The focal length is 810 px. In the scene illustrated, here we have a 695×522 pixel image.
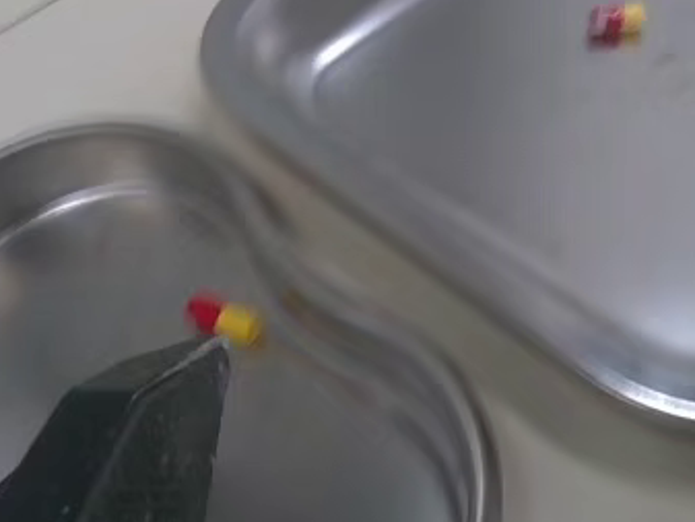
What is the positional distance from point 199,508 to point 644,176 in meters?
0.163

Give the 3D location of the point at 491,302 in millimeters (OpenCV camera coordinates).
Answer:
(31, 9, 172)

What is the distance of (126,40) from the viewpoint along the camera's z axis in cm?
26.9

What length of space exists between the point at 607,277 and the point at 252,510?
9.9 centimetres

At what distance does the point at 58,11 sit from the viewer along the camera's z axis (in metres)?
0.283

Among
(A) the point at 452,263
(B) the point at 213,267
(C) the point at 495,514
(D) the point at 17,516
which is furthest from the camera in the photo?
(B) the point at 213,267

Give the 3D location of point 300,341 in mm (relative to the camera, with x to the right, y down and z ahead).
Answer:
(-10, 18, 187)

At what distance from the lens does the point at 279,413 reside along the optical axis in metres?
0.181

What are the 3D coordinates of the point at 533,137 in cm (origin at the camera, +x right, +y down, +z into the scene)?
(5.3, -3.5, 22.6)

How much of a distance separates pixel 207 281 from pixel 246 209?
2.0 cm

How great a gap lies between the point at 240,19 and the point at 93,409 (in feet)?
0.574

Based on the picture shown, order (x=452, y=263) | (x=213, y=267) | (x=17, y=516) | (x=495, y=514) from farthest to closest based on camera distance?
(x=213, y=267)
(x=452, y=263)
(x=495, y=514)
(x=17, y=516)

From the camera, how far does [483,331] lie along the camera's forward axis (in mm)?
186

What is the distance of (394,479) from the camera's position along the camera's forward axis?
0.165 metres

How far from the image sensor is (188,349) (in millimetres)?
95

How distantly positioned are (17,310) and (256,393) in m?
0.069

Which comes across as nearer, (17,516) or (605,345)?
(17,516)

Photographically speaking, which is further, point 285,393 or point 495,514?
point 285,393

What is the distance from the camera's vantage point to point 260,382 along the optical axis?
18.7cm

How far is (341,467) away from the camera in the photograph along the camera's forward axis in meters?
0.170

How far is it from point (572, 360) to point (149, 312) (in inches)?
4.09

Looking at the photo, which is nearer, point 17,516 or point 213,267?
point 17,516

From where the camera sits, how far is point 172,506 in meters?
0.081
